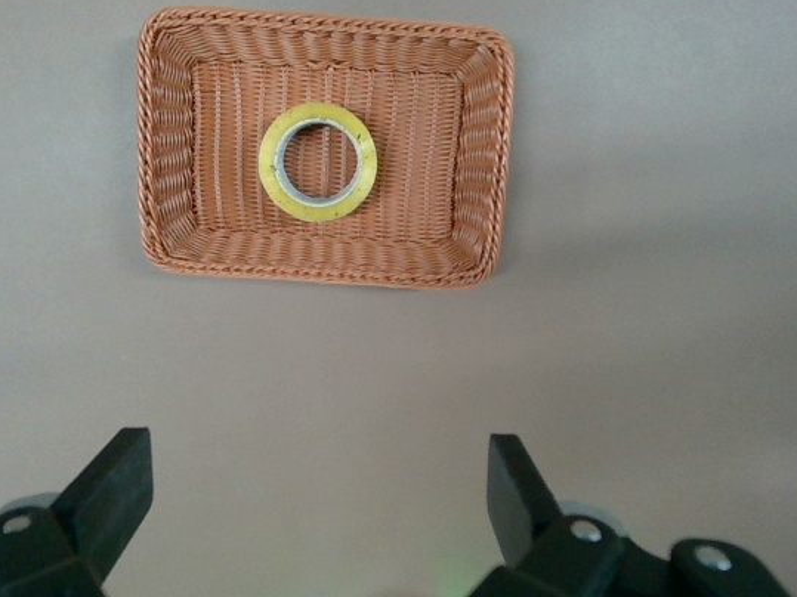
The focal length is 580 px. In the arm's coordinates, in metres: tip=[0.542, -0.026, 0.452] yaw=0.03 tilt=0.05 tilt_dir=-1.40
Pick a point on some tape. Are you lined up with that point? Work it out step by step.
Tape: pixel (311, 209)
Where the gripper would land: (343, 253)
Offset right in the image ≈ -0.031 m
Offset up in the image ≈ 0.048 m
Image right, in the arm's axes = (cos(yaw), sin(yaw)) = (cos(0.03), sin(0.03)) = (1.000, 0.030)
Image up, in the arm's axes = (-sin(yaw), cos(yaw)) = (-0.030, 1.000)
Move = offset right × image right + offset up × image up = -0.031 × (1.000, 0.030) + 0.048 × (-0.030, 1.000) = (-0.032, 0.047) m
New position = tip + move = (0.542, -0.026) + (-0.032, 0.047) = (0.510, 0.021) m
Length of the move = √((-0.032)² + 0.047²) = 0.057 m
Lined up (within 0.02 m)? 0.057 ≥ 0.02, so no
